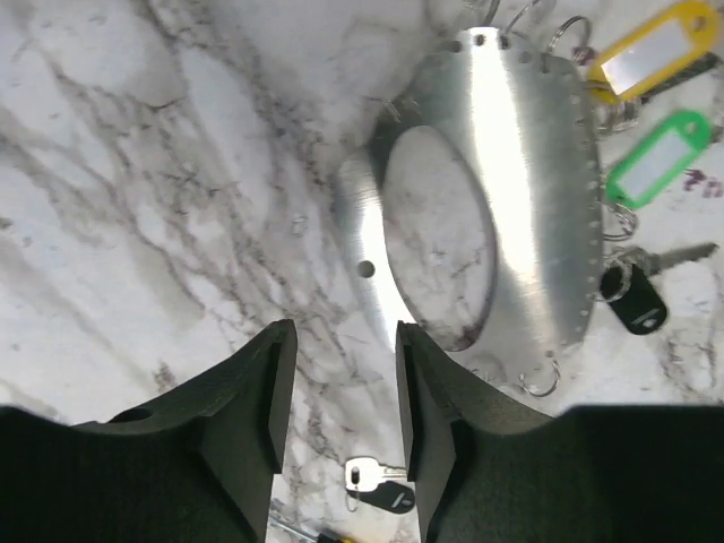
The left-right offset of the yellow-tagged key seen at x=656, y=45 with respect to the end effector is 125 mm to the right.
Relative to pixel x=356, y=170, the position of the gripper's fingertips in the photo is lower.
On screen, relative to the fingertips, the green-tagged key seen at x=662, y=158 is higher.
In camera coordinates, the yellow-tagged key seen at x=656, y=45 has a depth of 177 mm.
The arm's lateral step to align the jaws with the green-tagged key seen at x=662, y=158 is 140 mm to the right.
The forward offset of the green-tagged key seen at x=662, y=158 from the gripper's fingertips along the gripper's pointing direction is 85 mm.
